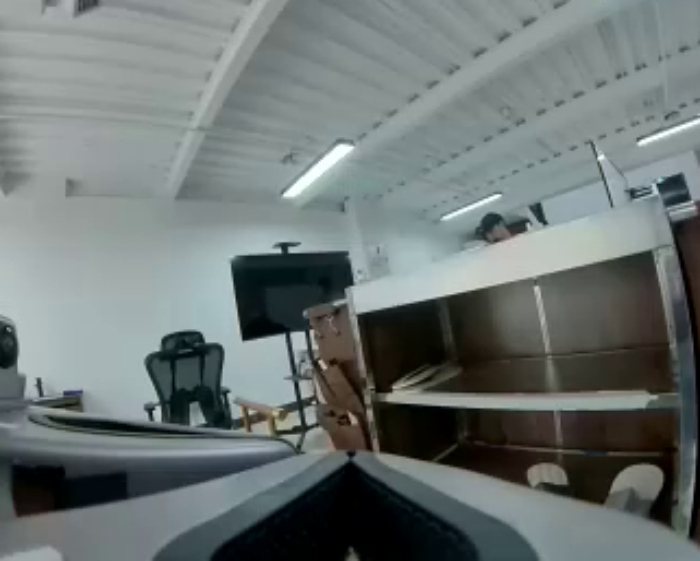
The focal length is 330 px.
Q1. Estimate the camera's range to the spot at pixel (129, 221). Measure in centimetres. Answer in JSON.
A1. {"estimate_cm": 313}

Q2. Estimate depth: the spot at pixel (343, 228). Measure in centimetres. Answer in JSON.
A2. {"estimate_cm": 500}

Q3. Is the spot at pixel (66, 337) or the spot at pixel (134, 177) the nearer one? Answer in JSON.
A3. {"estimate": "spot at pixel (66, 337)"}

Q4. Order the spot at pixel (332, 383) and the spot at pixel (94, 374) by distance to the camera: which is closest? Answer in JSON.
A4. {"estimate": "spot at pixel (332, 383)"}

